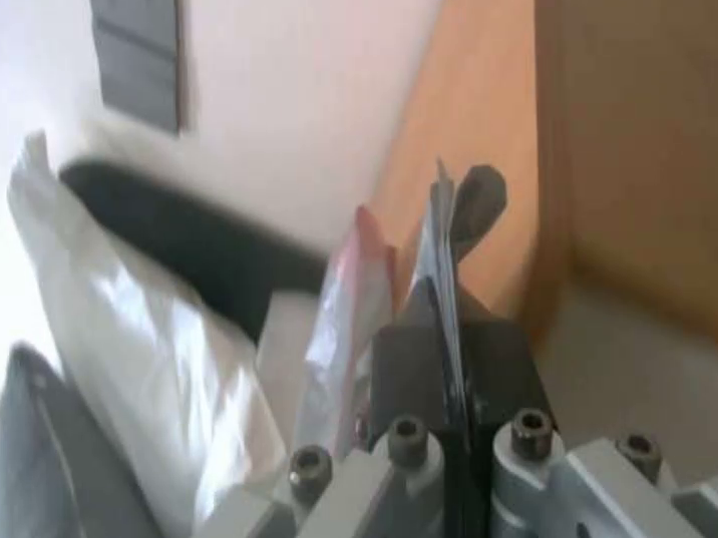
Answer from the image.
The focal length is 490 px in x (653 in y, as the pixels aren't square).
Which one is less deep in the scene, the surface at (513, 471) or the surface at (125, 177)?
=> the surface at (513, 471)
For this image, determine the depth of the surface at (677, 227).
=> 16cm
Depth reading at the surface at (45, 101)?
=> 62cm
